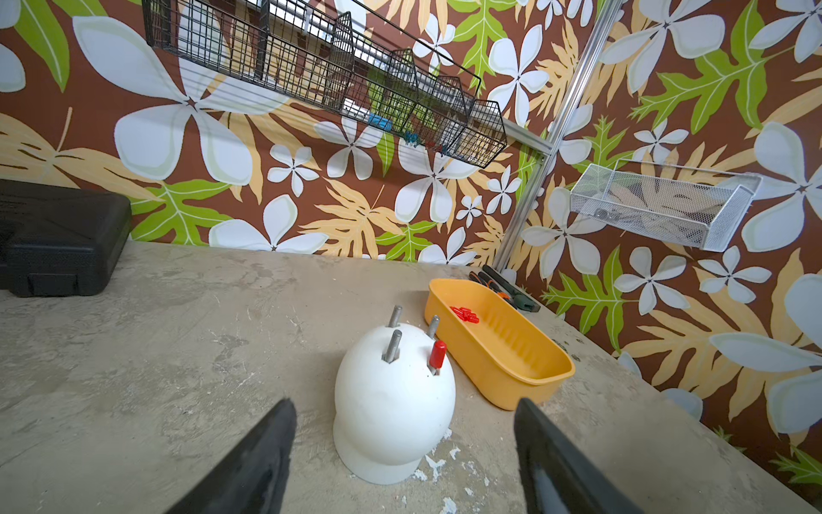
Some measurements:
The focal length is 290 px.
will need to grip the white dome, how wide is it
0.109 metres
